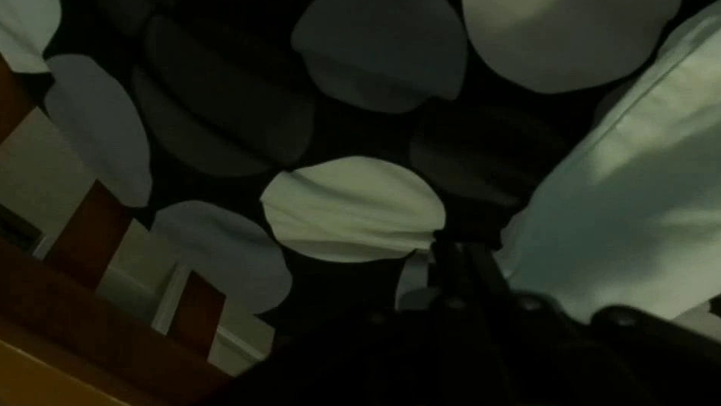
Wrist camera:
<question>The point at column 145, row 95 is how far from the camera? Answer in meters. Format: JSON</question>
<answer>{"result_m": 0.343}</answer>
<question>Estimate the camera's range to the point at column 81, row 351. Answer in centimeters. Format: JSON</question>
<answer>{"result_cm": 33.5}</answer>
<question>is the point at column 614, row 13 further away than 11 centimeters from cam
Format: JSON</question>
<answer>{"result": true}</answer>
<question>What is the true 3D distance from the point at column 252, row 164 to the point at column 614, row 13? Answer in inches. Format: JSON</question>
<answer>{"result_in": 8.3}</answer>
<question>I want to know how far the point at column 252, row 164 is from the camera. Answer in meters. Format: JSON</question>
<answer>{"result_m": 0.344}</answer>
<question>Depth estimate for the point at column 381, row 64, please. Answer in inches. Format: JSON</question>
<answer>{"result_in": 12.1}</answer>
